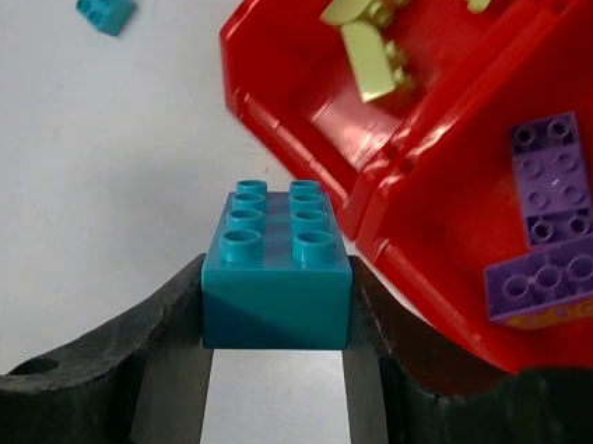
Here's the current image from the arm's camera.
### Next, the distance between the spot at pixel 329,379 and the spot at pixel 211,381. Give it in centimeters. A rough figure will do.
9 centimeters.

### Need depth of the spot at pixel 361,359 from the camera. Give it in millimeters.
91 millimeters.

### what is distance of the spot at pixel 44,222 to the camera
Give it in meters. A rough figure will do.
0.46 meters.

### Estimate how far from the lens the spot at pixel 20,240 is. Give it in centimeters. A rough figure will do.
47 centimeters.

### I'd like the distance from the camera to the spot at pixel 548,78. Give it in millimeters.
257 millimeters.

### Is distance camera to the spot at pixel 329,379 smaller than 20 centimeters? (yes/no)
No.

